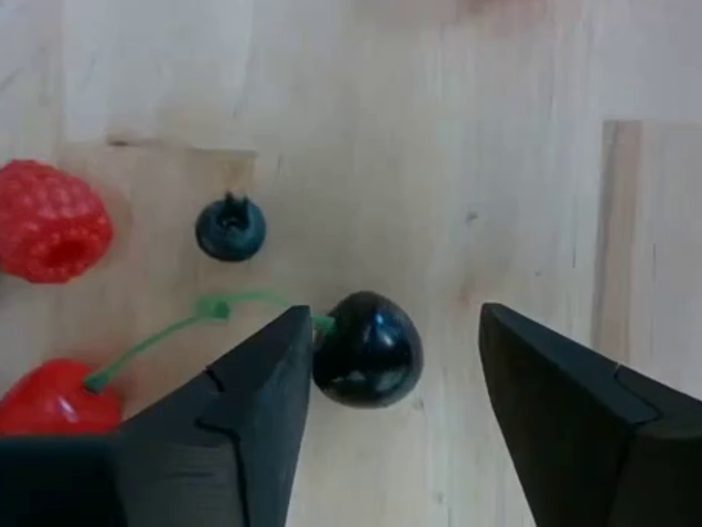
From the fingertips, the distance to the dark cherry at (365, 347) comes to 10 millimetres.
